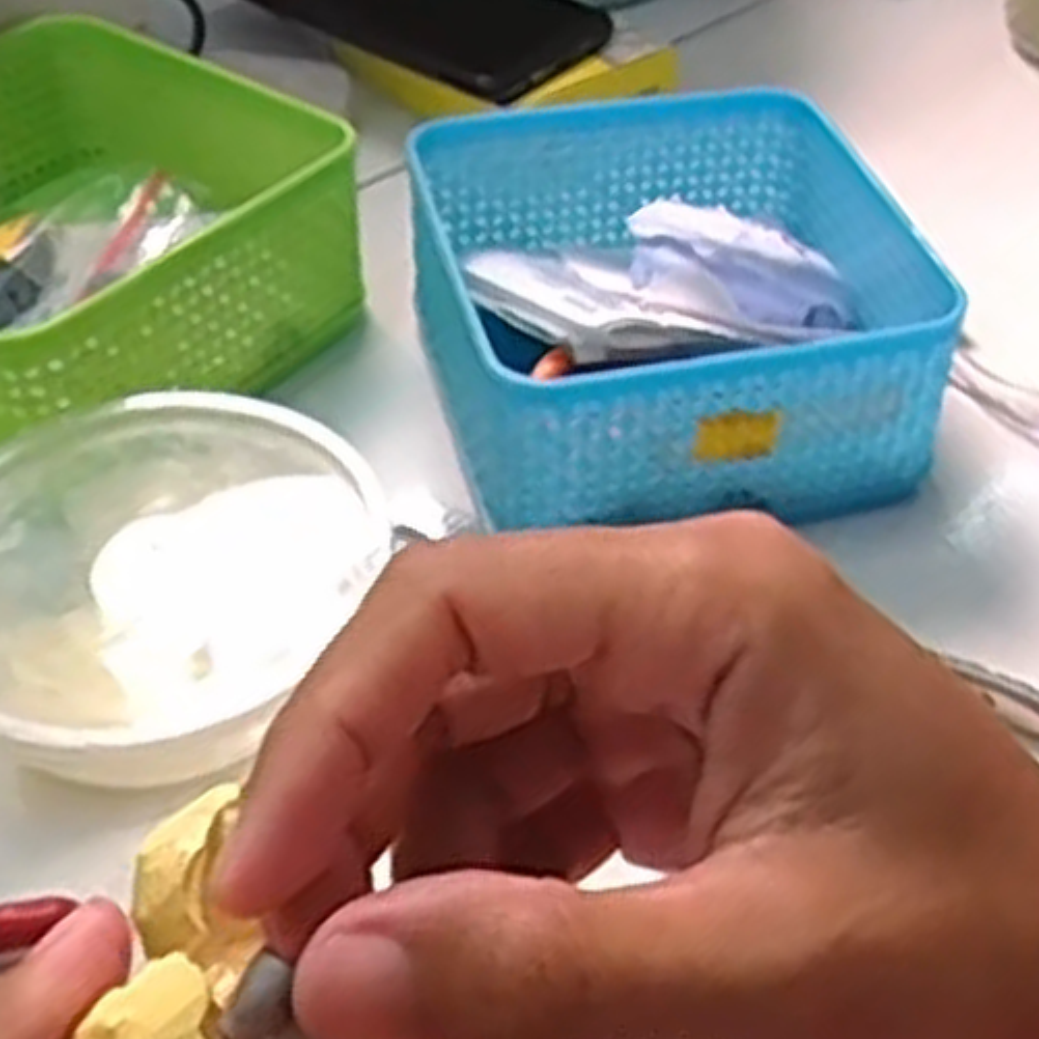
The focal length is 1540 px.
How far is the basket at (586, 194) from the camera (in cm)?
45.0
